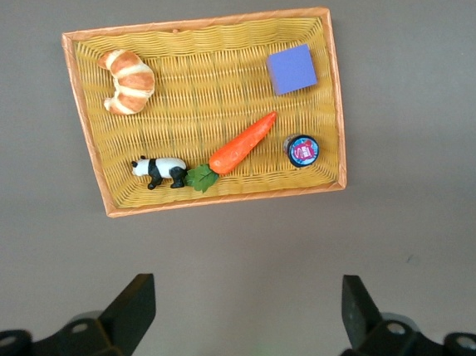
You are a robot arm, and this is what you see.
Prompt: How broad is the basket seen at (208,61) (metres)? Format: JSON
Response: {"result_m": 0.278}

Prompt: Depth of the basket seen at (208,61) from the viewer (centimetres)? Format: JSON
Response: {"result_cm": 53.5}

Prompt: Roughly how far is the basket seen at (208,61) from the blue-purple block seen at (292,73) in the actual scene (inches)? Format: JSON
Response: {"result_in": 5.9}

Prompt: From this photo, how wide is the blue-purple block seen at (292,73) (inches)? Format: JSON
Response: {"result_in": 2.6}

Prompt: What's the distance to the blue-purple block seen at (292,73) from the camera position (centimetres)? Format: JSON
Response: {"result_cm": 48.9}

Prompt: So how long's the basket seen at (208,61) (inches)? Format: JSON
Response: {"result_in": 15.7}

